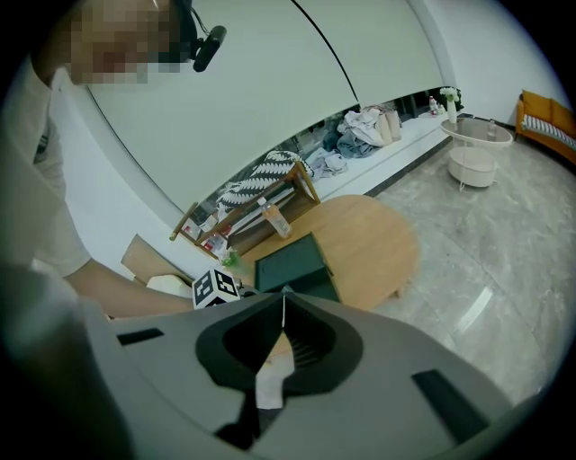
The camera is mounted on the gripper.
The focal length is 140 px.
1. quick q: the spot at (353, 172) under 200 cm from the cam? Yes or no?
yes
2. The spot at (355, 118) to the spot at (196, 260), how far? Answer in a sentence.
It's about 179.9 cm.
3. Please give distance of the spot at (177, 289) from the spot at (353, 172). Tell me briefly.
Looks like 179.9 cm.
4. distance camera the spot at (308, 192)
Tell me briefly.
84.4 cm, roughly.
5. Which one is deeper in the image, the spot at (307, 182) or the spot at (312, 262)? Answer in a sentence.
The spot at (307, 182) sits farther back.
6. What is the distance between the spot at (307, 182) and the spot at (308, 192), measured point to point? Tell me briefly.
Looks like 20.8 cm.
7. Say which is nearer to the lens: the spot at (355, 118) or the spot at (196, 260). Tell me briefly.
The spot at (355, 118).
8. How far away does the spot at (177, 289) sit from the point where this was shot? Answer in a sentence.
I'd estimate 98.9 cm.
